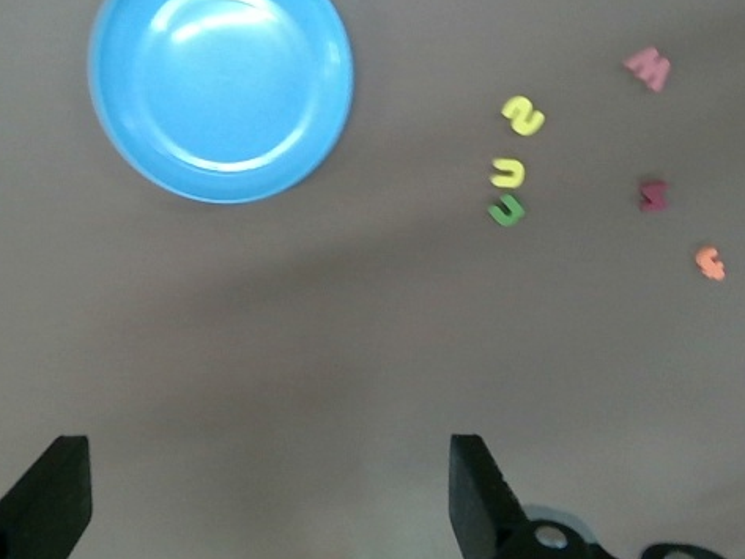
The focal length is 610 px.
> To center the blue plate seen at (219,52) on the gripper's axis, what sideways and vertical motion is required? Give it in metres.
left by 0.061 m, up by 0.163 m
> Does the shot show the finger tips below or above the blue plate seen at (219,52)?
below
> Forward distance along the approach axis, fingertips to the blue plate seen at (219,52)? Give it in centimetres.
32.7 cm
